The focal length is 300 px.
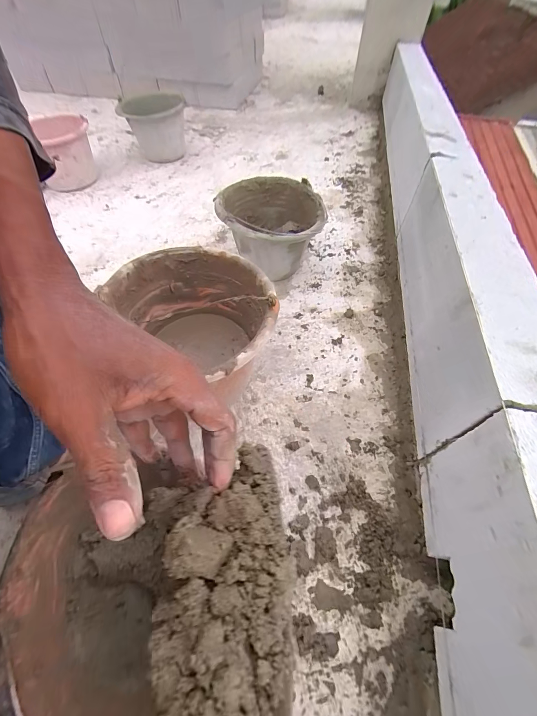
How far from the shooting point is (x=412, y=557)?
0.423 m

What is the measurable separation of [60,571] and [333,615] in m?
0.338

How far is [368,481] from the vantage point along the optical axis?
49.4cm

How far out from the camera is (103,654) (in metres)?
0.321

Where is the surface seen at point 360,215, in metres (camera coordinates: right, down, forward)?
(0.285, -0.444, 0.946)

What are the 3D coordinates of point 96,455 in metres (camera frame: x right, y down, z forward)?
(-0.085, 0.048, 0.149)

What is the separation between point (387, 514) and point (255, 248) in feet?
1.852

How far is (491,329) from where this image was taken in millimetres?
364

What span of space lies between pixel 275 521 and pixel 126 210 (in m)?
1.024

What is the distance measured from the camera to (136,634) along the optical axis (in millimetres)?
346

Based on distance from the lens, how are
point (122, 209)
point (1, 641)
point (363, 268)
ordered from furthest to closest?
point (122, 209) > point (363, 268) > point (1, 641)

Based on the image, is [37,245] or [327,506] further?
[327,506]

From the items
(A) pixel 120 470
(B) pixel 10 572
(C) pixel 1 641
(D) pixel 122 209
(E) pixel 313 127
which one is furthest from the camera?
(E) pixel 313 127

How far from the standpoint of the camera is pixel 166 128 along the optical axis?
956mm

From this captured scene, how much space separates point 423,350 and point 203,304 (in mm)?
413

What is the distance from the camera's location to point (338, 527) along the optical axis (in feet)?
1.497

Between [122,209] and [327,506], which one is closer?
[327,506]

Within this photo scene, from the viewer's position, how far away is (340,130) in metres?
1.314

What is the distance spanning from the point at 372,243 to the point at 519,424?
0.689 metres

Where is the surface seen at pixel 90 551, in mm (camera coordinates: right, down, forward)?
(-216, 235, 369)

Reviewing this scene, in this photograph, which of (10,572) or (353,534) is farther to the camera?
(353,534)

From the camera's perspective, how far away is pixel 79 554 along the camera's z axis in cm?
36.4

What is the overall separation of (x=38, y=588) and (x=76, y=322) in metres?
0.329
